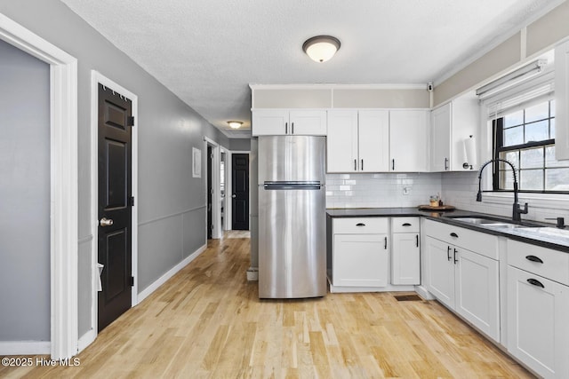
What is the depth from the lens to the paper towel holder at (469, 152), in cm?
300.4
